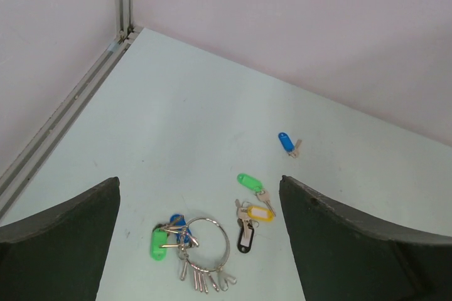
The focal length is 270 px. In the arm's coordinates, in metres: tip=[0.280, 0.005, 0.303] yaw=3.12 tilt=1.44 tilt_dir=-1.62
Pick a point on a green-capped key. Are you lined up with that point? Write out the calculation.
Green-capped key: at (248, 181)
Going straight down, the gripper lands at: (159, 269)
Gap right in the picture ≈ 0.147 m
Gap up in the picture ≈ 0.154 m
Picture right, in the arm's axes = (cos(yaw), sin(yaw)) = (cos(3.12), sin(3.12)) = (-1.000, 0.022)
Picture up, in the arm's axes = (-sin(yaw), cos(yaw)) = (-0.022, -1.000)
Move = gap right * picture right + gap up * picture up = 0.147 * (-1.000, 0.022) + 0.154 * (-0.022, -1.000) = (-0.150, -0.151) m
New position = tip + move = (0.280, 0.005) + (-0.150, -0.151) = (0.130, -0.146) m
Length of the move = sqrt((-0.150)^2 + (-0.151)^2) = 0.213 m
Lined up (within 0.02 m)? 0.213 >= 0.02, so no
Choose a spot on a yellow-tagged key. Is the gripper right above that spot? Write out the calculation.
Yellow-tagged key: at (258, 213)
Going straight down, the gripper lands at: (159, 269)
Gap right in the picture ≈ 0.162 m
Gap up in the picture ≈ 0.096 m
Picture right, in the arm's axes = (cos(yaw), sin(yaw)) = (cos(3.12), sin(3.12)) = (-1.000, 0.022)
Picture up, in the arm's axes = (-sin(yaw), cos(yaw)) = (-0.022, -1.000)
Move = gap right * picture right + gap up * picture up = 0.162 * (-1.000, 0.022) + 0.096 * (-0.022, -1.000) = (-0.164, -0.092) m
New position = tip + move = (0.280, 0.005) + (-0.164, -0.092) = (0.116, -0.087) m
Length of the move = sqrt((-0.164)^2 + (-0.092)^2) = 0.188 m
Lined up (within 0.02 m)? 0.188 >= 0.02, so no
